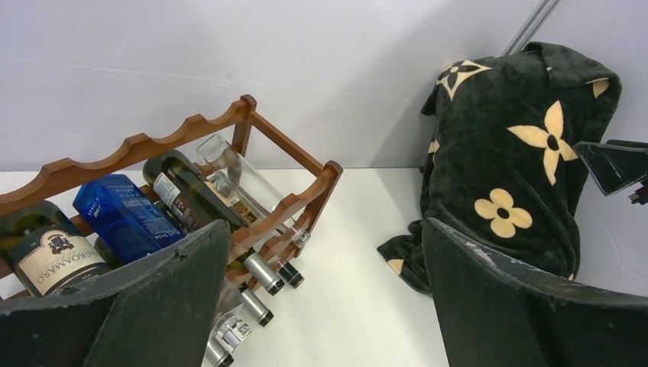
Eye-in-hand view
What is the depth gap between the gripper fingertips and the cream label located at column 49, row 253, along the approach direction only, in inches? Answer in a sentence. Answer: The gripper's remaining advance to be level with the cream label located at column 49, row 253 is 3.7 inches.
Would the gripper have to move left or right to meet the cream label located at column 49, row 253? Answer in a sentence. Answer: Horizontally, the cream label located at column 49, row 253 is offset from the gripper to the left.
